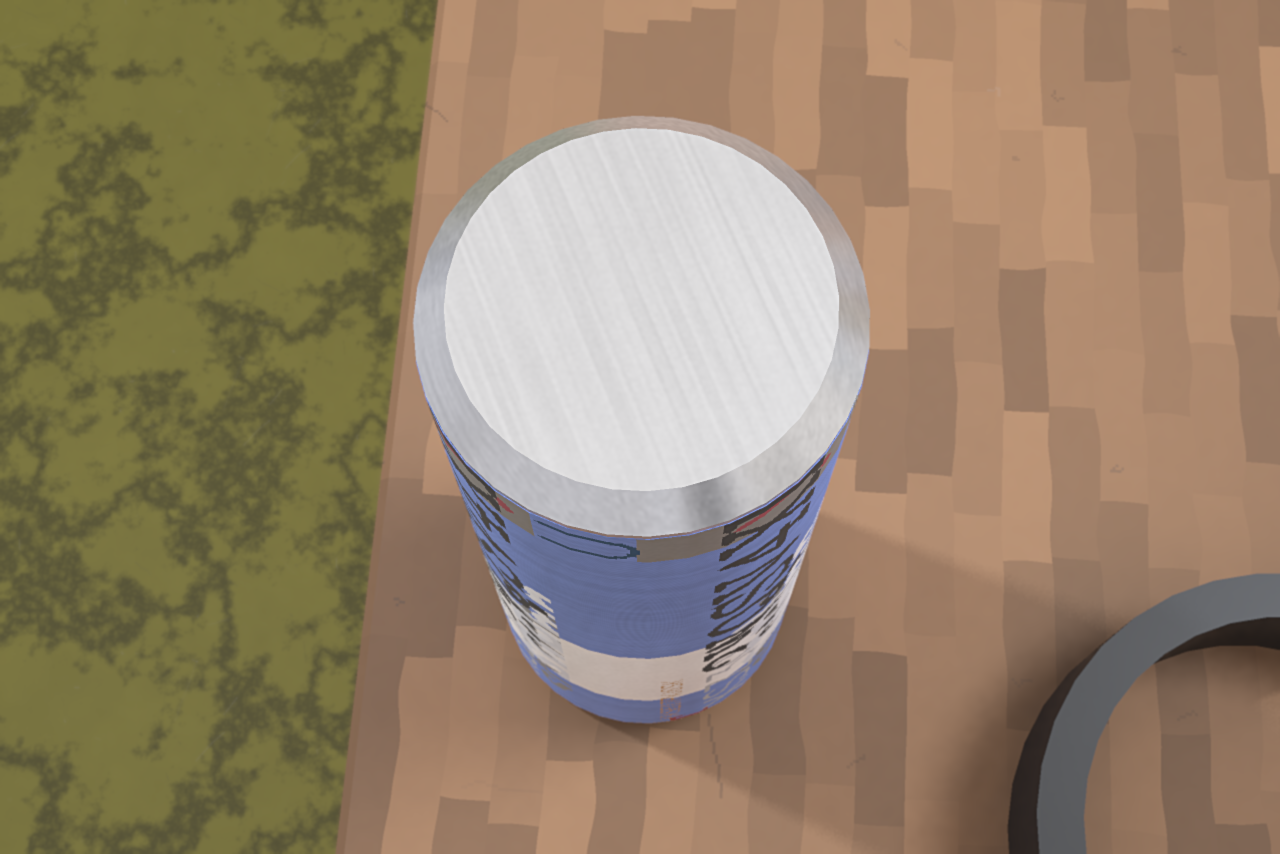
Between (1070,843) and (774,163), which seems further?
(1070,843)

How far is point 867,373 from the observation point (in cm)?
32.7

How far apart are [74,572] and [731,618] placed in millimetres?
909

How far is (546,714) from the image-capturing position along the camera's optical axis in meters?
0.304

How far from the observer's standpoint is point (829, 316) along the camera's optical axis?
0.608ft

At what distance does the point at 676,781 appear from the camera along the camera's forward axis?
0.300 meters

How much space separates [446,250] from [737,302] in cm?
3.4

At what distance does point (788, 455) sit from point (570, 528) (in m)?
0.026

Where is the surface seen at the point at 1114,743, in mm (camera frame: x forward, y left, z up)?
(302, -88, -58)

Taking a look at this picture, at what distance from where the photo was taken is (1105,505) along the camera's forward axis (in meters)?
0.317

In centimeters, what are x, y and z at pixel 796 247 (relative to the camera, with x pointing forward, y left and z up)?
(18.8, -1.8, 2.1)

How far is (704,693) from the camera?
28.2cm

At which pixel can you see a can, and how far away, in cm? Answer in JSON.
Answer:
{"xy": [642, 399], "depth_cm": 18.2}

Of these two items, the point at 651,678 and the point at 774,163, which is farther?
the point at 651,678

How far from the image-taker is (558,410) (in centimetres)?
18.2

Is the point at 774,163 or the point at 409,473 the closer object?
the point at 774,163

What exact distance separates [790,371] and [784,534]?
29mm

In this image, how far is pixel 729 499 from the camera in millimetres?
180
